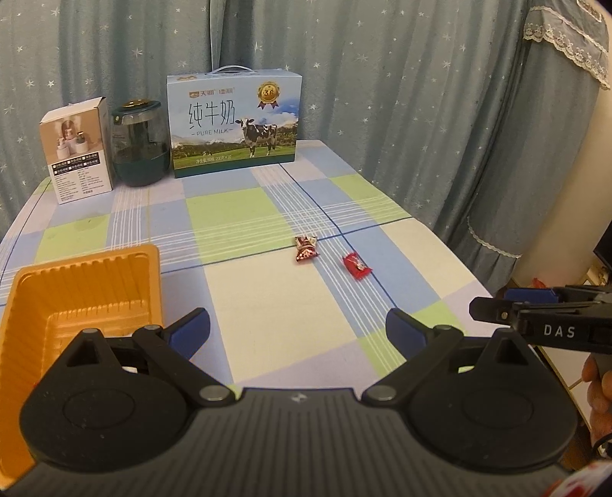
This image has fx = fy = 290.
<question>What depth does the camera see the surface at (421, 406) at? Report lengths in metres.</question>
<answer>0.05 metres.</answer>
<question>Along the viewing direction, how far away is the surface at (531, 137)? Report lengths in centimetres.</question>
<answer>80 centimetres.</answer>
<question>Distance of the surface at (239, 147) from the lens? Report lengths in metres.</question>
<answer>0.57 metres.</answer>
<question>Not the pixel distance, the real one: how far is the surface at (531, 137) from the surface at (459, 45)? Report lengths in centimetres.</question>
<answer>46 centimetres.</answer>
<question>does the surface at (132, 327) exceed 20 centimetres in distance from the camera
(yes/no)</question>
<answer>Yes.</answer>
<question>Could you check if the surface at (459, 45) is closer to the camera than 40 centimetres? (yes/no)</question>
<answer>No.</answer>
